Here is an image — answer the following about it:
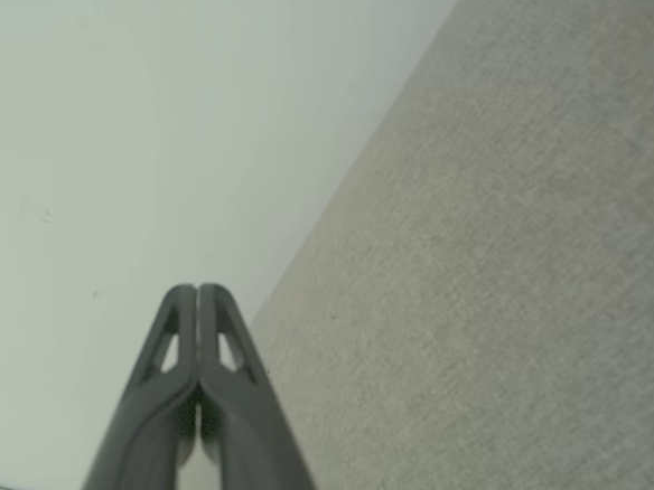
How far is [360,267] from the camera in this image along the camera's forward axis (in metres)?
0.370

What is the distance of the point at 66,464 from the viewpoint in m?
0.969

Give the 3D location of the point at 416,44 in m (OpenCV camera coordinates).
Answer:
(0.085, -0.201, 0.595)

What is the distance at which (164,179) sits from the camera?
641mm

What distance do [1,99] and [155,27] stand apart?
19.5cm

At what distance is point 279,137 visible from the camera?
63.1 cm

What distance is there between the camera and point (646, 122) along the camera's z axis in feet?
0.717

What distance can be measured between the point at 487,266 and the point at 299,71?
39.6cm

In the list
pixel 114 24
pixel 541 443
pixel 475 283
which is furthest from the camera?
pixel 114 24

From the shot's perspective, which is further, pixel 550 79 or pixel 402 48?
pixel 402 48

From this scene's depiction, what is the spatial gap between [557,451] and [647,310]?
5.4cm

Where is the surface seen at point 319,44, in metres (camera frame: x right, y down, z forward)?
(-0.009, -0.204, 0.581)

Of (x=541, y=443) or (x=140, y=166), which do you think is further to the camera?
(x=140, y=166)

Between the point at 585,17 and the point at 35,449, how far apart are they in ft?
3.447

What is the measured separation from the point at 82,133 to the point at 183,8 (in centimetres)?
18.1

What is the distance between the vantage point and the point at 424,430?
26.0 centimetres

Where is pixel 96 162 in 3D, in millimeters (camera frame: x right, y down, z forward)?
(-269, -100, 617)

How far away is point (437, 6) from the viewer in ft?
1.894

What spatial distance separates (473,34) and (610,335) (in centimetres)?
21.6

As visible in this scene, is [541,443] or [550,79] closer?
[541,443]

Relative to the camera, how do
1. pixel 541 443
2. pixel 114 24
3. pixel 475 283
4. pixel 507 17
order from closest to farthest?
pixel 541 443
pixel 475 283
pixel 507 17
pixel 114 24

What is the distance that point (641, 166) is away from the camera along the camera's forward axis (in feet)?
0.703

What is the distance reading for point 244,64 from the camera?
58.0cm
